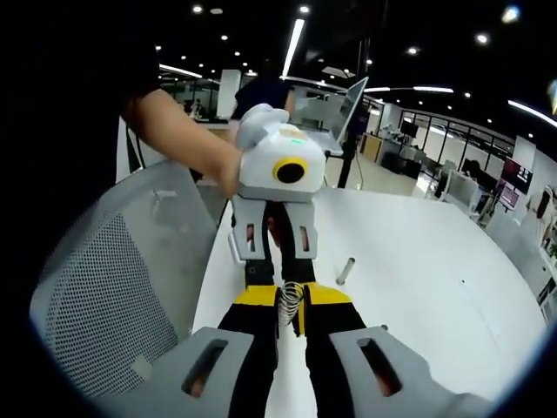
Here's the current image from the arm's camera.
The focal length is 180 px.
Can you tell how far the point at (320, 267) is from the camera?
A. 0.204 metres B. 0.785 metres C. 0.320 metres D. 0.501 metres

C

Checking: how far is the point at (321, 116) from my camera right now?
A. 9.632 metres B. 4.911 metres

B

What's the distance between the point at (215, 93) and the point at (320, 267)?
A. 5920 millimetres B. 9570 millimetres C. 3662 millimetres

A

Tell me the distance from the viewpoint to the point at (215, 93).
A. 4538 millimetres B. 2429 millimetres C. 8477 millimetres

A

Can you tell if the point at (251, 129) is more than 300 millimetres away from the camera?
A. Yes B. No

B

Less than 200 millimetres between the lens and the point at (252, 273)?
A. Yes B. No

A

